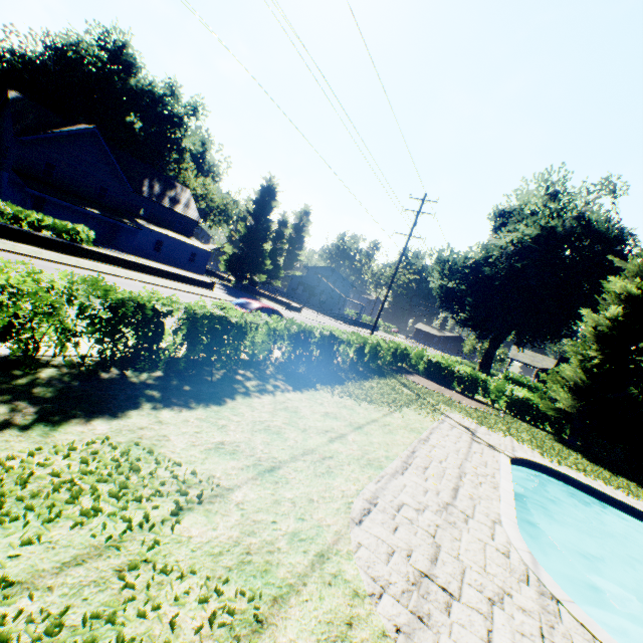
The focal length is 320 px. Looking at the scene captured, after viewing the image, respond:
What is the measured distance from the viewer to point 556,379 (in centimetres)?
1972

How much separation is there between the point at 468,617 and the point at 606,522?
11.8 meters

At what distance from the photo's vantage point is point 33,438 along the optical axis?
418 centimetres

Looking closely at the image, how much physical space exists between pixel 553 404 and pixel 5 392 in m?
24.5

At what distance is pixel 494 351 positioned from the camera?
41188mm

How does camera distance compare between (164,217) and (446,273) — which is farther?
(164,217)

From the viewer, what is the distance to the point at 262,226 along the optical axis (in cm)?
4462

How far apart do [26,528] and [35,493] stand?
548 millimetres

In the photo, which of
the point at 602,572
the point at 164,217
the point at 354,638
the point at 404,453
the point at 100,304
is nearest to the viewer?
the point at 354,638

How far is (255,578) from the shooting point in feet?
11.2

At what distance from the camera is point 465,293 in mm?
37906

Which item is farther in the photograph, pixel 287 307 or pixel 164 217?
pixel 164 217

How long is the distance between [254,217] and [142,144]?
18717 mm

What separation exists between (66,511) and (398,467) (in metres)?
6.09

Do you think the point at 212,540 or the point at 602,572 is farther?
the point at 602,572

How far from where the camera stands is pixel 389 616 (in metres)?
3.55

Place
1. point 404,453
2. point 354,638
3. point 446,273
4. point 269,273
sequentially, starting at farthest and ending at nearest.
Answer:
1. point 269,273
2. point 446,273
3. point 404,453
4. point 354,638

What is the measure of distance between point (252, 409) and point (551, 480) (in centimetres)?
1212

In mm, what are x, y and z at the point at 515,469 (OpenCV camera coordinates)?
(7374, 5621, 12195)

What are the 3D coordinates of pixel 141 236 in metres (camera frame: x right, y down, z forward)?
(-20.54, -9.67, 36.62)

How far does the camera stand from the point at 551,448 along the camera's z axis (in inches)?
613

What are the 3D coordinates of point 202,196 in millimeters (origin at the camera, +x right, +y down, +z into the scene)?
(-19696, -20693, 53188)

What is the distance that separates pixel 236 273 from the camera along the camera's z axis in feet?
144
